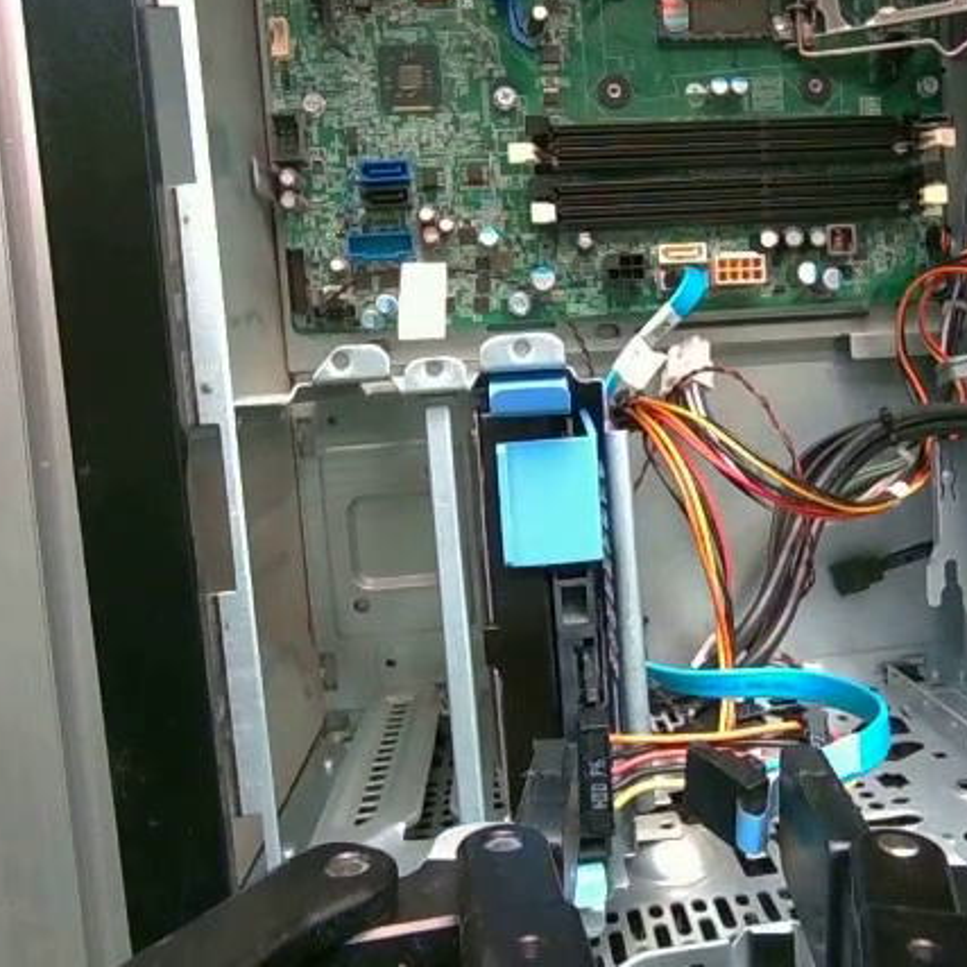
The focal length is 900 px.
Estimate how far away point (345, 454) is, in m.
0.33
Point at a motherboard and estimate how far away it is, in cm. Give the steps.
Pixel: (549, 96)
Edges: (270, 107), (940, 107)
Span in pixels = 940 − 270 = 670 px
Actual span ≈ 24.0 cm
Distance from the camera = focal length × actual span ÷ span in pixels = 900 × 24.0 ÷ 670 = 32.2 cm
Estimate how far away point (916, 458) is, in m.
0.31
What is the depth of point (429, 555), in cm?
33.5
